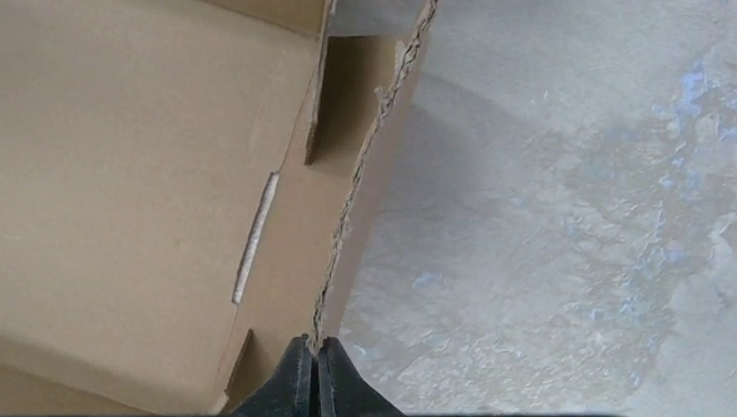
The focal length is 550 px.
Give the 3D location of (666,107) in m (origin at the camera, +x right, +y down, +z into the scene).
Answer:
(0.127, -0.043, 0.246)

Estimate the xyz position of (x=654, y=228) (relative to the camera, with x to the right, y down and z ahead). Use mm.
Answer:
(125, 9, 248)

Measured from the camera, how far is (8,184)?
0.727 ft

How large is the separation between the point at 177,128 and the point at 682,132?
0.22 meters

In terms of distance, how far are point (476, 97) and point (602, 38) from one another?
59 mm

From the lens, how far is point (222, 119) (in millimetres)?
229

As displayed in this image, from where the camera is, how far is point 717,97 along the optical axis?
248mm

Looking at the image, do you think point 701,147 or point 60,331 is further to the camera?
point 701,147

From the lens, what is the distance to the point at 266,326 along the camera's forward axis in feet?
0.76

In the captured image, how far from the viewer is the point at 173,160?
0.23 meters

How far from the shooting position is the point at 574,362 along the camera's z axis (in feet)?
0.81

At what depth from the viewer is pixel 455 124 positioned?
23.9 cm

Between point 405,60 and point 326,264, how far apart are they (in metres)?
0.09

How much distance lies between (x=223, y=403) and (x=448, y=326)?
0.10 metres

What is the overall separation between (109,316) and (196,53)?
11.9cm

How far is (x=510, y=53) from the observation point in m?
0.24

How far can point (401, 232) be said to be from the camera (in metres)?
0.24

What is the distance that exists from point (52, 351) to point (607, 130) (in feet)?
0.85

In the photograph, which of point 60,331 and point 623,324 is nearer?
point 60,331

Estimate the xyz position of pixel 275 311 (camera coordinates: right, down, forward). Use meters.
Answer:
(-0.041, 0.044, 0.230)
